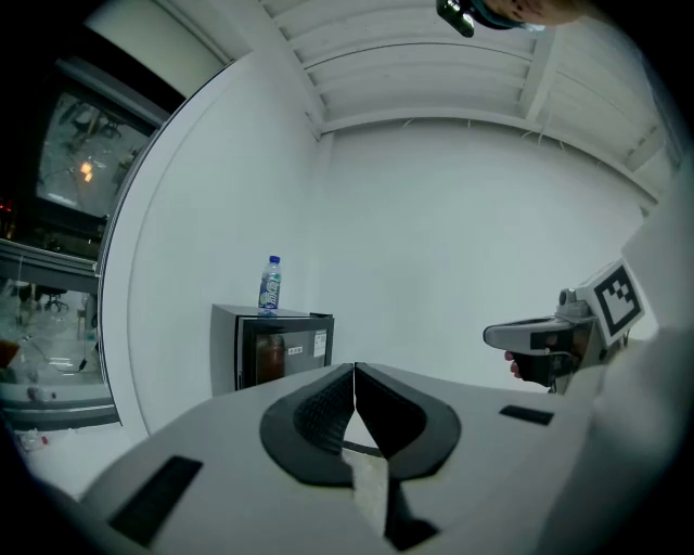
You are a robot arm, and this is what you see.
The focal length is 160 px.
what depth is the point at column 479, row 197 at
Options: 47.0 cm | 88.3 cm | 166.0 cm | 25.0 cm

88.3 cm

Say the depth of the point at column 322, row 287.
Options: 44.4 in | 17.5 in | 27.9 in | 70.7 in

44.4 in

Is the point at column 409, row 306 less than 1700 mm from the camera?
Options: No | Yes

Yes

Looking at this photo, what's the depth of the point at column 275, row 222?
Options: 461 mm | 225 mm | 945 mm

945 mm

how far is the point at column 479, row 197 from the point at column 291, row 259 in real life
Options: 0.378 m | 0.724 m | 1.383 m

1.383 m

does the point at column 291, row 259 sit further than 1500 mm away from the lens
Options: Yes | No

No

